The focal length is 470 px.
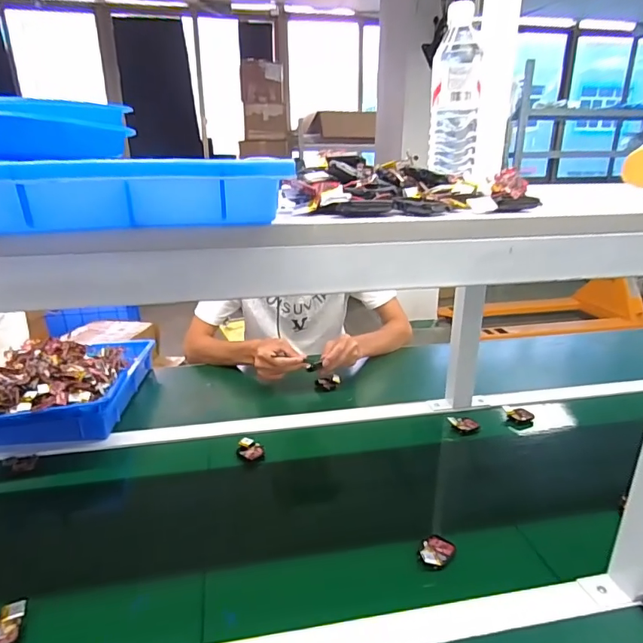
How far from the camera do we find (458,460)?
0.953m

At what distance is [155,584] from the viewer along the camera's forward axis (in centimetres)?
53.0

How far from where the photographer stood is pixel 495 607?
51.2cm

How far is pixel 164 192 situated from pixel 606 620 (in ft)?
1.918

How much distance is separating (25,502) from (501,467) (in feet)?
2.861

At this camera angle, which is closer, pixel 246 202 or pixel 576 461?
pixel 246 202

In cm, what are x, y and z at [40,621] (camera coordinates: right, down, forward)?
(-29.5, 31.5, 48.2)

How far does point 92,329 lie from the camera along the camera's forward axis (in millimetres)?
2566

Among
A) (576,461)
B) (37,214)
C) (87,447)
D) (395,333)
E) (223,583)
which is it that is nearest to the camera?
(37,214)

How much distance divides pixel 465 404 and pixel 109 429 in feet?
2.121

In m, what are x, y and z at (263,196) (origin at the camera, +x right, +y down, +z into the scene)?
(-0.040, -0.086, 0.330)

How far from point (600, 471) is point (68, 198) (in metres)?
0.992

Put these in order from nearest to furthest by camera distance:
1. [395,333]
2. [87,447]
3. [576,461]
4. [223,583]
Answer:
1. [223,583]
2. [87,447]
3. [576,461]
4. [395,333]

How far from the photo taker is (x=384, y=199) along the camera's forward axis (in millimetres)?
380

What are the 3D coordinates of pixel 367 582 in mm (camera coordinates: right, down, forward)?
(56, 317, 562)

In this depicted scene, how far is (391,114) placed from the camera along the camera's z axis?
8.526 feet

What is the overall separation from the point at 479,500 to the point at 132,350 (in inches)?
32.97

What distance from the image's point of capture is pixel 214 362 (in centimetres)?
109.0

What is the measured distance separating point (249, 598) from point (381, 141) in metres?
2.599

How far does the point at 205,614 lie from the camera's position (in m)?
0.499

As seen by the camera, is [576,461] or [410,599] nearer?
[410,599]

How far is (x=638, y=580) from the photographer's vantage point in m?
0.501

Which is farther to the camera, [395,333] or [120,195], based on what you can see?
[395,333]
